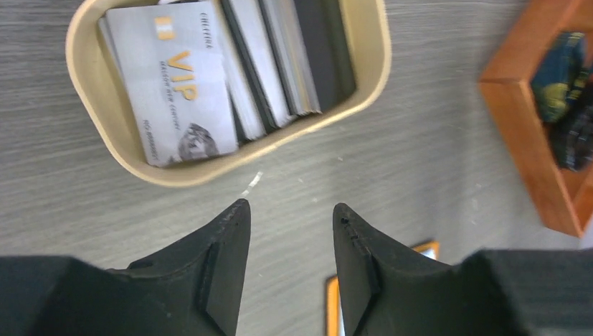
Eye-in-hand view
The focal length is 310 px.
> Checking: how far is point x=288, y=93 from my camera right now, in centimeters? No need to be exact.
21 cm
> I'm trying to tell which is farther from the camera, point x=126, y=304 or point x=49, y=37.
point x=49, y=37
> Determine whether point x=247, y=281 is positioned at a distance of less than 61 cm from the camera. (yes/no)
yes
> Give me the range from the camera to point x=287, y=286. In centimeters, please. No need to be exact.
27 cm
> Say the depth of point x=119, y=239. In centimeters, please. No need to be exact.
20 cm
